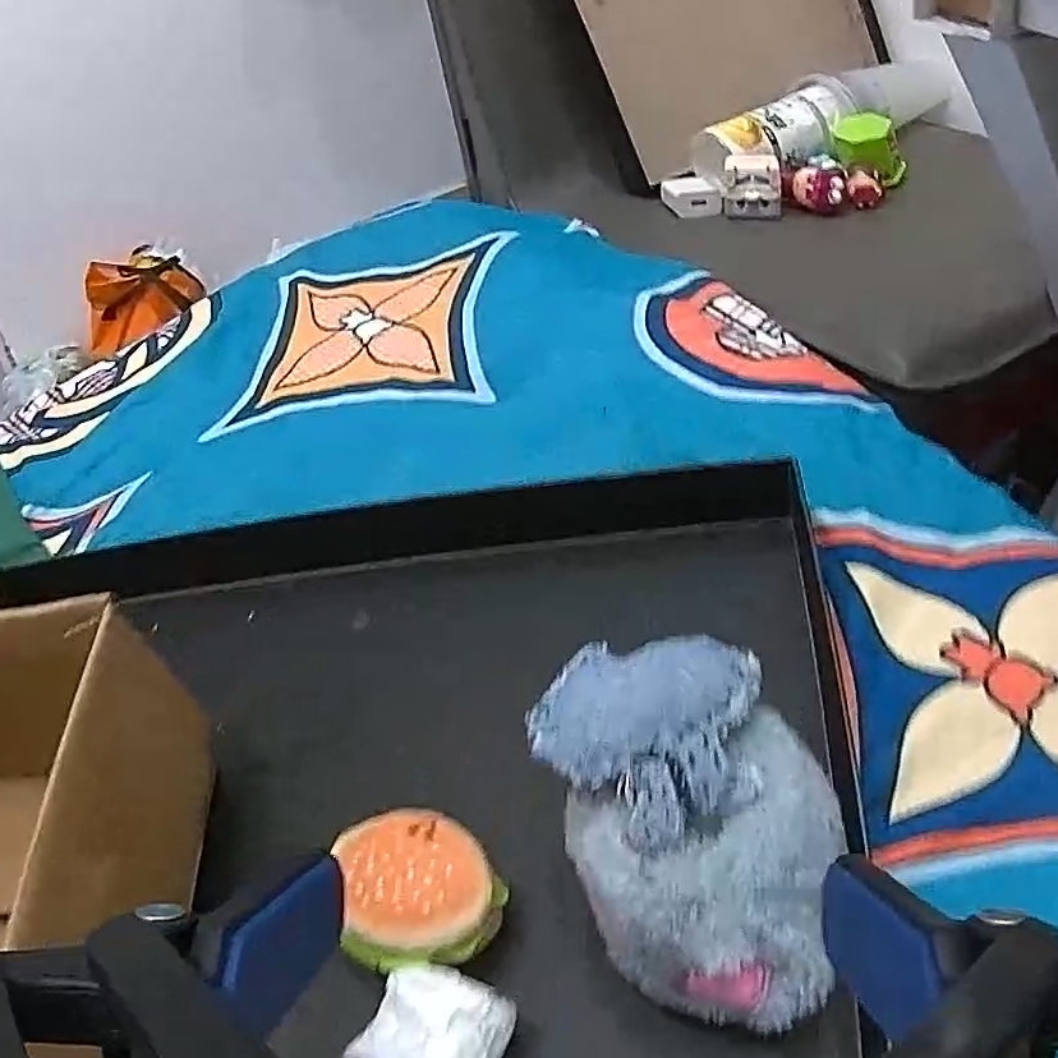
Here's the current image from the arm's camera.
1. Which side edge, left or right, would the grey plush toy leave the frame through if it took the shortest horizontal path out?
right
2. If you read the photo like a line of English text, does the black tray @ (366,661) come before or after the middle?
before
